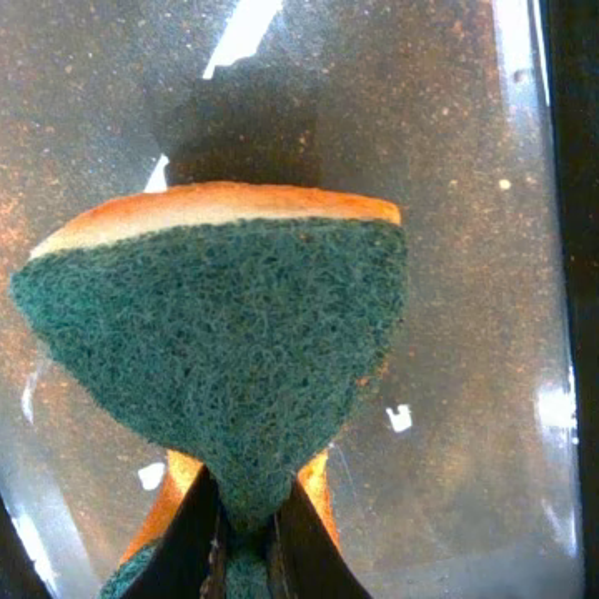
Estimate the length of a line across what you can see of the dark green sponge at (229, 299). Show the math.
True span ≈ 4.0 cm
Endpoints: (120, 420), (302, 220)
Span in the image = √((302 − 120)² + (420 − 220)²) = 270 px
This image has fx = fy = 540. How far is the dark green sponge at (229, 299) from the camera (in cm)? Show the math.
Distance = focal length × true span ÷ span in the image = 540 × 4.0 ÷ 270 = 8.0 cm
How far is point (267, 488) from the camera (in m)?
0.078
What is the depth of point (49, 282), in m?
0.081
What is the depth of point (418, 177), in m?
0.133
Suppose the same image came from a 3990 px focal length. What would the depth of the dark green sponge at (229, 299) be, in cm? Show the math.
Distance = focal length × true span ÷ span in the image = 3990 × 4.0 ÷ 270 = 59.1 cm
